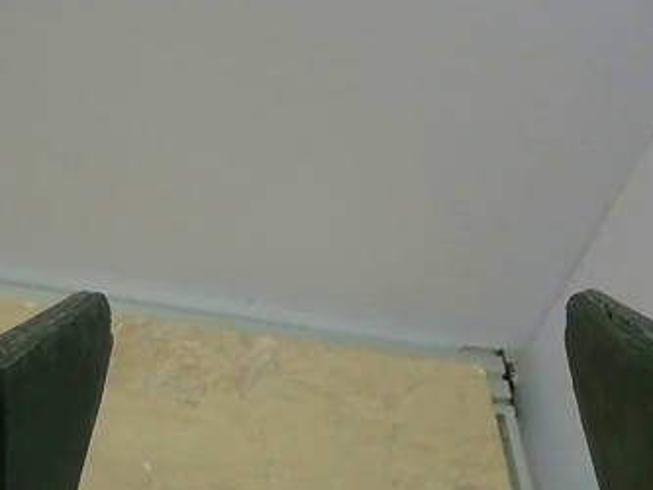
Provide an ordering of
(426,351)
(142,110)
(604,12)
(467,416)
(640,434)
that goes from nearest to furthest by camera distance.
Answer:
(640,434), (604,12), (142,110), (467,416), (426,351)

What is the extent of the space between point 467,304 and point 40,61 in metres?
0.42

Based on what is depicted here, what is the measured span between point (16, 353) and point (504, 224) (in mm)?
587

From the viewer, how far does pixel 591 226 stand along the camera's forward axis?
2.185 feet

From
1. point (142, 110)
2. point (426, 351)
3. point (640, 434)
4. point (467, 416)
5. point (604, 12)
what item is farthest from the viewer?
point (426, 351)

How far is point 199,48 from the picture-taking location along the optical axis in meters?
0.56

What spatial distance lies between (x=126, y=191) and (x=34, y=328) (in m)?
0.53

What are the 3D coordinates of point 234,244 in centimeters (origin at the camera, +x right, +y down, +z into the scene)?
(-7.9, -0.1, 66.8)

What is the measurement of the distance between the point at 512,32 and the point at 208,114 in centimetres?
23.5

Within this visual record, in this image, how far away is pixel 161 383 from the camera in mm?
625

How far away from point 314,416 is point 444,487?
117 millimetres

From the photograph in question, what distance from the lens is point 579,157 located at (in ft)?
2.04

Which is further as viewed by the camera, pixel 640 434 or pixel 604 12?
pixel 604 12

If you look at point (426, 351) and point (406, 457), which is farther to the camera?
point (426, 351)

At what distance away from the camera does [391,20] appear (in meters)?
0.55

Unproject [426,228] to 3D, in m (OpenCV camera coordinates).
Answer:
(0.086, -0.015, 0.664)

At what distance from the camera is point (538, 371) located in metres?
0.72

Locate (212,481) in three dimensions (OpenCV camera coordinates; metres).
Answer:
(-0.083, 0.173, 0.570)

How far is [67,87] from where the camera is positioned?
572 millimetres

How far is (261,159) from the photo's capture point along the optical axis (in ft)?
2.02

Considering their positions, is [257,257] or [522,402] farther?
[522,402]

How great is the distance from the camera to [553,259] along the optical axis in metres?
0.69

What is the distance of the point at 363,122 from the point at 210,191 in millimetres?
139
